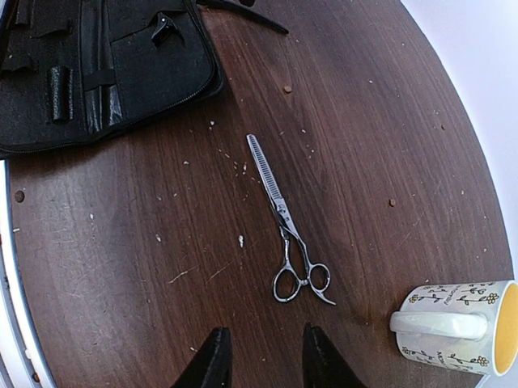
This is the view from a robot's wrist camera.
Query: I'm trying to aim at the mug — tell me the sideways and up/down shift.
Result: 5.4 in to the right, 2.5 in down
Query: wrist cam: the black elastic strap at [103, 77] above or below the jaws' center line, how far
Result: 3.9 in up
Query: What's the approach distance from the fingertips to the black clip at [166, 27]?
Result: approximately 6.8 in
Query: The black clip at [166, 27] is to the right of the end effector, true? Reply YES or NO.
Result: NO
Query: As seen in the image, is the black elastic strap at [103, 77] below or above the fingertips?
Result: above
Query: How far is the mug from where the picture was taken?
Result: approximately 5.9 in
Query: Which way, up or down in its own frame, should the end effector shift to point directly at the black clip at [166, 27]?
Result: up
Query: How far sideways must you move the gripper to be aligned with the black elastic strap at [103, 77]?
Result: 5.5 in to the left
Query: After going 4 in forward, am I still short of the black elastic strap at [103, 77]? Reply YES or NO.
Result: YES
